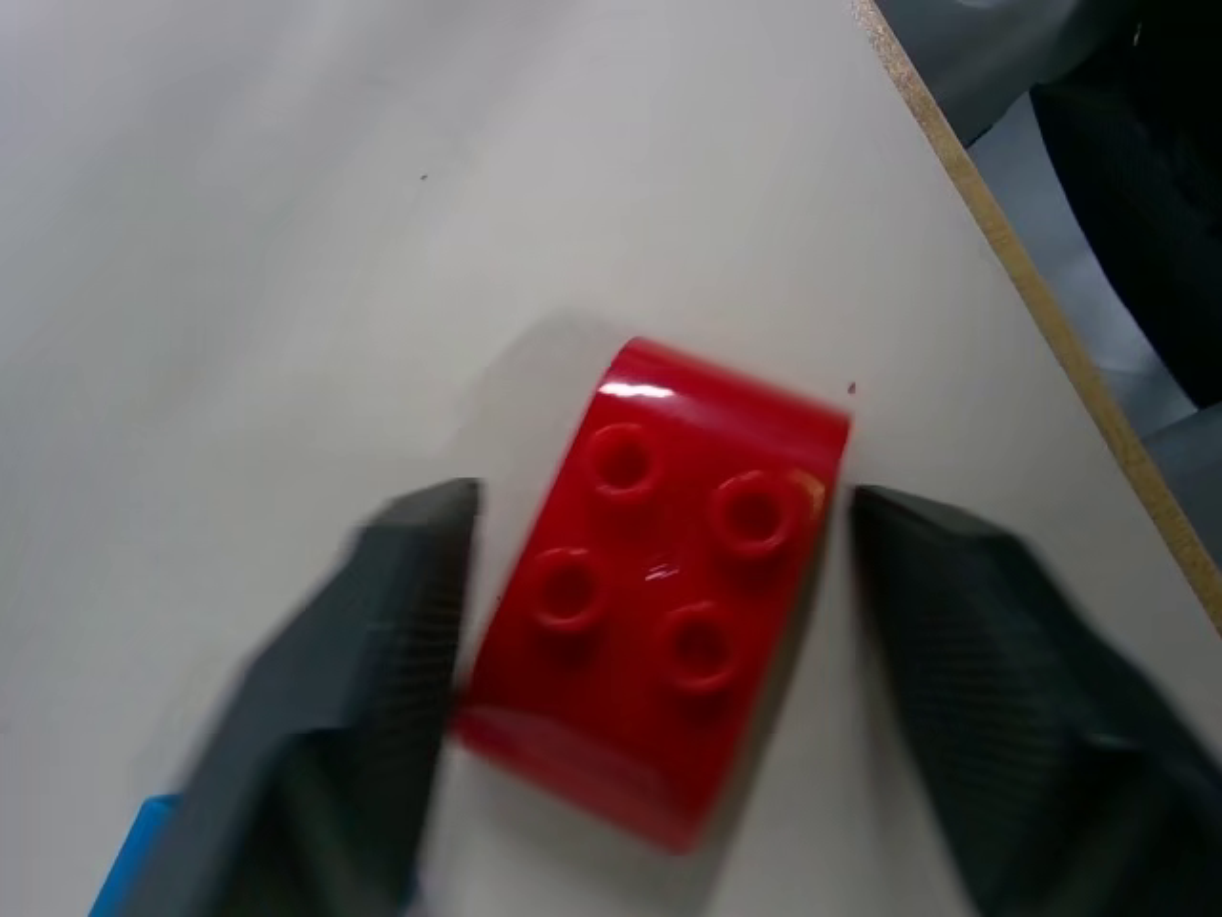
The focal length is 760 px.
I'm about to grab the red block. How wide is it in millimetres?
32 mm.
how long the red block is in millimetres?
56 mm.
